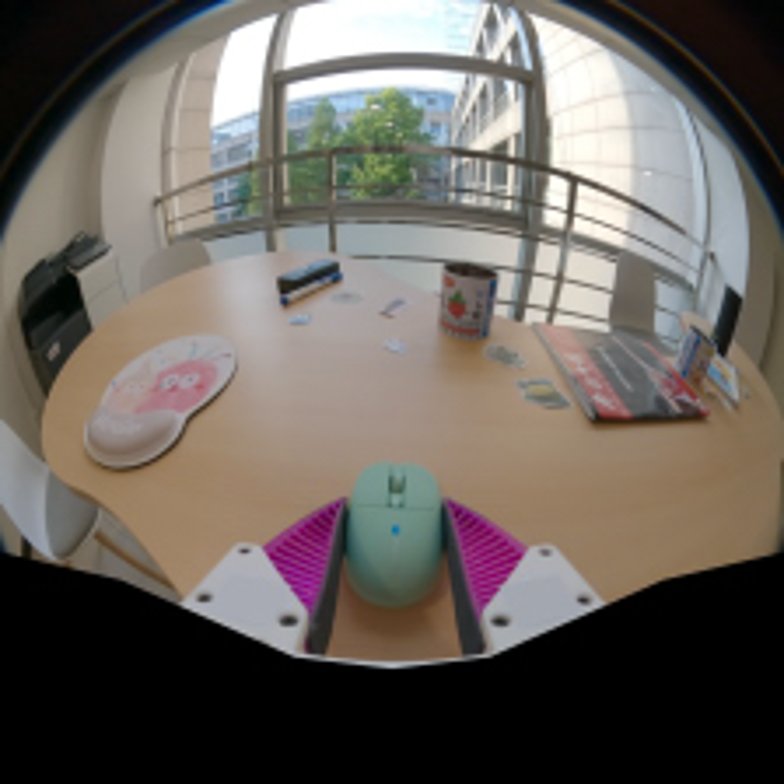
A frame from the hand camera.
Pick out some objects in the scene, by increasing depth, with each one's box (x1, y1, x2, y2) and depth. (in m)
1. pink mouse pad: [84, 336, 238, 469], 0.273 m
2. small paper sticker: [514, 378, 570, 410], 0.300 m
3. red and black magazine: [532, 322, 710, 420], 0.327 m
4. strawberry print mug: [441, 262, 497, 340], 0.344 m
5. small paper sticker: [483, 343, 525, 368], 0.355 m
6. small paper sticker: [382, 298, 410, 318], 0.457 m
7. white chair: [140, 238, 210, 294], 1.000 m
8. white chair: [609, 252, 654, 332], 1.039 m

